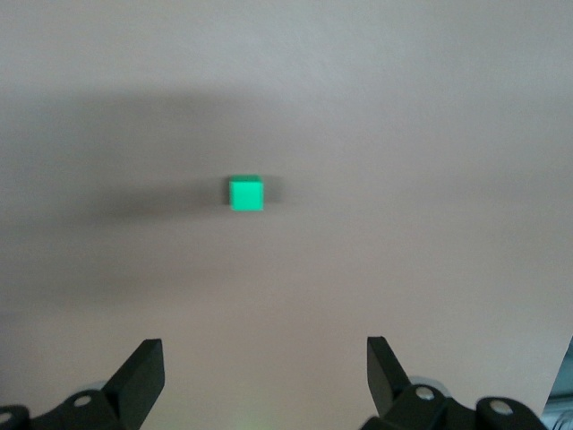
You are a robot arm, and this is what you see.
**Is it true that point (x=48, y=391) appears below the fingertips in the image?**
Yes.

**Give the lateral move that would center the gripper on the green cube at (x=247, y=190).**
3.6 cm left, roughly.

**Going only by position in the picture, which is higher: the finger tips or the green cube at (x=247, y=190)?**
In the picture, the green cube at (x=247, y=190) appears higher than the finger tips.

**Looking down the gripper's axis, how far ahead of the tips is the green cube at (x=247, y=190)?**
That'd be 26.0 cm.

